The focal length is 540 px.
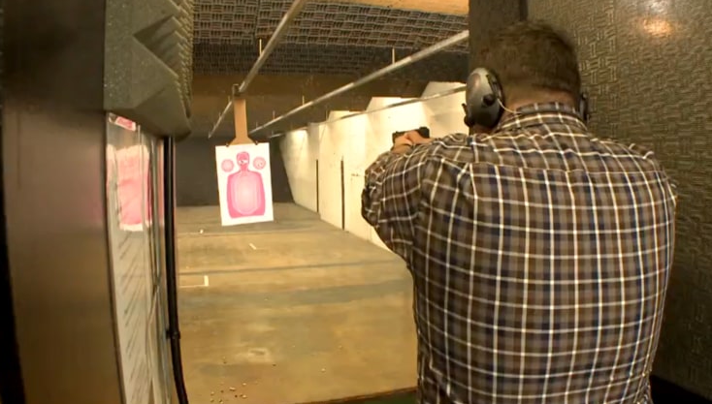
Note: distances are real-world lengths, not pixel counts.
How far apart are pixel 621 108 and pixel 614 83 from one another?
6 cm

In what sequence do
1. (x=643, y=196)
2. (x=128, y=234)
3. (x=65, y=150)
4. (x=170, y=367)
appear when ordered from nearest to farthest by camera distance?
(x=65, y=150)
(x=128, y=234)
(x=643, y=196)
(x=170, y=367)

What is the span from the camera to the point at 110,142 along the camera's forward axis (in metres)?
0.51

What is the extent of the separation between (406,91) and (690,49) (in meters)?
4.79

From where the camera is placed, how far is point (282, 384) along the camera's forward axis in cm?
324

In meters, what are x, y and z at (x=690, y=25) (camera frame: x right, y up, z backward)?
(0.63, 0.33, -1.00)

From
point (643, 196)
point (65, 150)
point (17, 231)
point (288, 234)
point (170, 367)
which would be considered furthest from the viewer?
point (288, 234)

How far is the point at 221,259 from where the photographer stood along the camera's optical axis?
7270mm

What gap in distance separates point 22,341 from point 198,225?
1104cm

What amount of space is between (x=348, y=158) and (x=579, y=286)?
8.29m

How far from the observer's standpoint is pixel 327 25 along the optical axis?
11.7ft

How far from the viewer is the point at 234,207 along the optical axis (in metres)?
3.89

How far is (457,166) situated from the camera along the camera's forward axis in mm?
790

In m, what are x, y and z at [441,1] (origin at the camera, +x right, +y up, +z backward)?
(0.49, 1.14, -3.05)

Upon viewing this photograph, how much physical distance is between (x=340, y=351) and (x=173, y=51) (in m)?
3.36

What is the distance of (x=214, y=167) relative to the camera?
49.7 feet

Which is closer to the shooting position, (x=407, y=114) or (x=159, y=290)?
(x=159, y=290)

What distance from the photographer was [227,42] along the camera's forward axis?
12.8ft

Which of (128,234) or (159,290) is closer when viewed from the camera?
(128,234)

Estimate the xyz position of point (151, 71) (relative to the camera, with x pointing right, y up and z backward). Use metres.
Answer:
(-0.19, 0.12, -0.51)

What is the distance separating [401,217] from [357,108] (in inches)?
280

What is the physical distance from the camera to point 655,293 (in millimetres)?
856

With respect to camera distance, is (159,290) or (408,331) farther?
(408,331)
